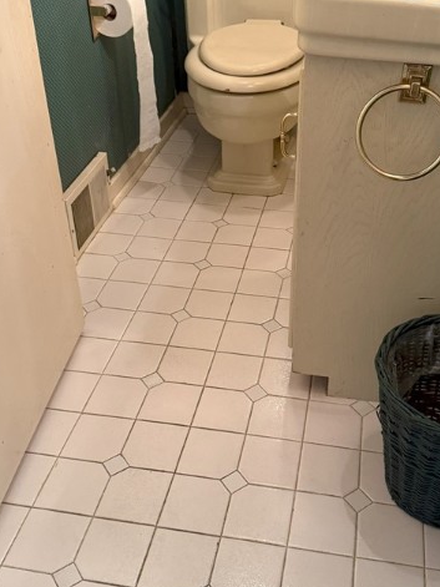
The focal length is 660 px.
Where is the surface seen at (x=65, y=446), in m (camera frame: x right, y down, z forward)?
(-0.31, 0.31, 1.39)

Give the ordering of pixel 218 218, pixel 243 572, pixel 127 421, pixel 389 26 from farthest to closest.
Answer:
pixel 218 218 → pixel 127 421 → pixel 243 572 → pixel 389 26

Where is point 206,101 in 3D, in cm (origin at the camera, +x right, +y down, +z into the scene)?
(-4, -59, 200)

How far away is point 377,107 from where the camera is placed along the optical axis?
1069mm

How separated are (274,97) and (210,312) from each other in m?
0.70

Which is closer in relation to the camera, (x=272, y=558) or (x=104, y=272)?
(x=272, y=558)

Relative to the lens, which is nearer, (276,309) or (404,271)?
(404,271)

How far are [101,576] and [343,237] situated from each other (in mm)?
727

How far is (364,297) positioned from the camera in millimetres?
1292

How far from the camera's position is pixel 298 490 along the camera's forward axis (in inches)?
50.2

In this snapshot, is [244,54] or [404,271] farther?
[244,54]

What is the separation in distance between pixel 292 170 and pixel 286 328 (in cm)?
88

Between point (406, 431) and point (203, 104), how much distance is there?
1297mm

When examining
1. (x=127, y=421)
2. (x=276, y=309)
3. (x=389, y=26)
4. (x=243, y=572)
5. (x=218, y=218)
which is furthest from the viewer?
(x=218, y=218)

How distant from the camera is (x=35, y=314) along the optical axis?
1.33 meters

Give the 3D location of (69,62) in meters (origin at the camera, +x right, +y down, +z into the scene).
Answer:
(-0.39, -0.61, 1.73)

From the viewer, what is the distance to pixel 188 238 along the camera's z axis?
2.01 m

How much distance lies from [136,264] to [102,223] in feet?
0.82

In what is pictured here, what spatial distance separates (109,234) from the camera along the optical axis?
203cm

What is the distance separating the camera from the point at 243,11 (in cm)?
233

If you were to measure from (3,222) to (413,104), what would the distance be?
73 centimetres

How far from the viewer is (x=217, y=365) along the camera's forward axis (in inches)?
61.5

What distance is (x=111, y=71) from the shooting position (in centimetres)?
203
